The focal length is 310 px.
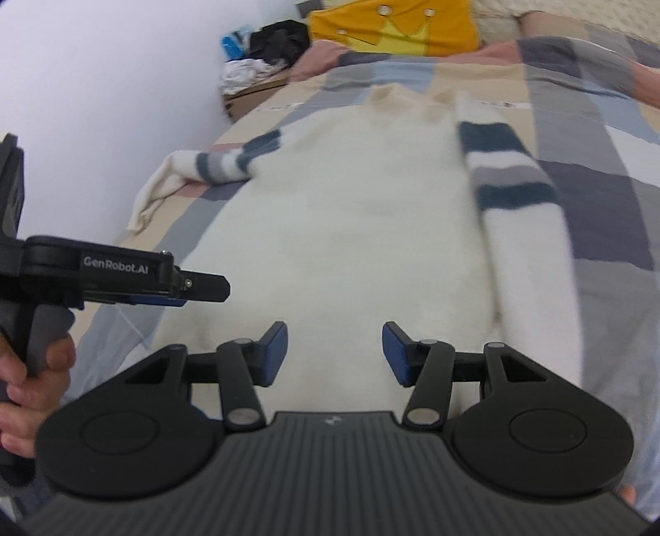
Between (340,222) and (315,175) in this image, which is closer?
(340,222)

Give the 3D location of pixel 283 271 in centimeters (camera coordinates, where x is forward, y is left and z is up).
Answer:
(33.0, 5.8, -1.7)

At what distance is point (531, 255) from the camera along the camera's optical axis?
0.206 metres

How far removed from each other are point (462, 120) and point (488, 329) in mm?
321

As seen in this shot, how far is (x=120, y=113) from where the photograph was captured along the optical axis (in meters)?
0.939

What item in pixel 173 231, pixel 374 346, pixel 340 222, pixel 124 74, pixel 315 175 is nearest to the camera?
pixel 374 346

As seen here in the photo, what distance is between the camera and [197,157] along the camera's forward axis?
573 mm

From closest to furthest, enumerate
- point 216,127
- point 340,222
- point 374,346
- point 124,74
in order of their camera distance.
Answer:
point 374,346
point 340,222
point 124,74
point 216,127

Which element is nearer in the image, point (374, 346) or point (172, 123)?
point (374, 346)

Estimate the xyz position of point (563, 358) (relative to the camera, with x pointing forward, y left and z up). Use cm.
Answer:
(15.0, -14.4, -6.5)

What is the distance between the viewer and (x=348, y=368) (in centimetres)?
23.1

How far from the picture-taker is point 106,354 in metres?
0.356

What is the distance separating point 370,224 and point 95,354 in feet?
1.520

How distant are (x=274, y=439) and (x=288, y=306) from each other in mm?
249

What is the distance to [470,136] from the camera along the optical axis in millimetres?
347

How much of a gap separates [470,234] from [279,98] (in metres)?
0.840

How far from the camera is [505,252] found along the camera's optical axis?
0.216m

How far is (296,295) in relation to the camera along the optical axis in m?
0.302

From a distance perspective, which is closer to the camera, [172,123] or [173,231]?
[173,231]

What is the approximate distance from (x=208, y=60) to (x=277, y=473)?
1.641 metres

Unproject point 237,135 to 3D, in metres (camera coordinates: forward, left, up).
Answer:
(0.753, 0.267, 0.325)

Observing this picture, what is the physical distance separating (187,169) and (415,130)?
45.5 cm

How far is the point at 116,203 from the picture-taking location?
103.9 centimetres
